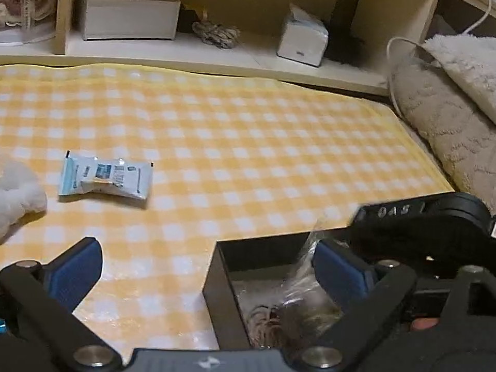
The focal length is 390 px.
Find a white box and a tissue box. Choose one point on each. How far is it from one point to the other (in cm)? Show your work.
White box: pixel (132, 12), depth: about 63.9 cm
Tissue box: pixel (305, 38), depth: about 72.6 cm
Gap across the image: about 32.7 cm
Depth gap = 72.6 - 63.9 = 8.7 cm
Straight-line distance = sqrt(gap across the image^2 + depth gap^2) = sqrt(32.7^2 + 8.7^2) = 33.8 cm
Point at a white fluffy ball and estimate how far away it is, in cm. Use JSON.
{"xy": [13, 201], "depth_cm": 31.7}
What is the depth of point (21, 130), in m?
0.436
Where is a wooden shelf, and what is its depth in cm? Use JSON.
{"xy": [157, 56], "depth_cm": 63.1}
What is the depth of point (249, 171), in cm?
47.8
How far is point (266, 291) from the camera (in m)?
0.324
